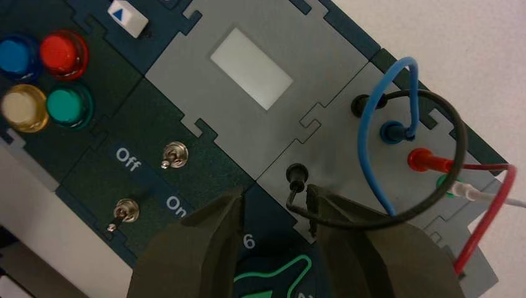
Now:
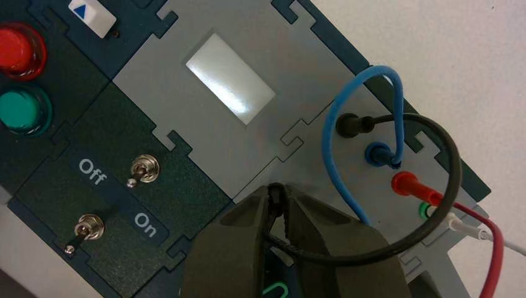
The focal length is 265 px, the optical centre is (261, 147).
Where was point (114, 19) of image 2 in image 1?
[146, 20]
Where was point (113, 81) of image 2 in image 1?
[145, 76]
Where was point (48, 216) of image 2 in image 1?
[90, 201]
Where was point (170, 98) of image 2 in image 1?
[196, 89]
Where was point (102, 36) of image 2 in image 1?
[135, 36]
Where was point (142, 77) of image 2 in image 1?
[171, 71]
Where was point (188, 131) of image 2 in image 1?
[214, 118]
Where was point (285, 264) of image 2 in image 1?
[306, 240]
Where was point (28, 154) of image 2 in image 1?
[73, 145]
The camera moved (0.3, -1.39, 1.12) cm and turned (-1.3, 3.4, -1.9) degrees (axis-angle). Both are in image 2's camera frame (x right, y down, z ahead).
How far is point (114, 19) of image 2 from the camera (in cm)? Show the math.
In image 1: (146, 20)
Lens distortion: small
With the camera's turn undone = (146, 20) rotated by (1.3, -3.4, 1.9) degrees = (130, 5)
Parallax in x = 130 - 114 = 16 px
Pixels from centre = 130 - 261 = -131 px
Depth = (focal length * move right - pixels from centre * move ahead) / parallax = (265 * 0.3 - (-131) * 1.12) / 16 = (79.5 - (-146.72)) / 16 = 226.22 / 16 = 14.1 cm
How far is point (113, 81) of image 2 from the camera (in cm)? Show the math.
In image 1: (145, 76)
Lens distortion: small
With the camera's turn undone = (145, 76) rotated by (1.3, -3.4, 1.9) degrees = (128, 63)
Parallax in y = 63 - 81 = -18 px
Pixels from centre = 63 - 147 = -84 px
Depth = (focal length * move down - pixels from centre * move ahead) / parallax = (265 * (-1.39) - (-84) * 1.12) / (-18) = (-368.35 - (-94.08)) / (-18) = -274.27 / (-18) = 15.2 cm
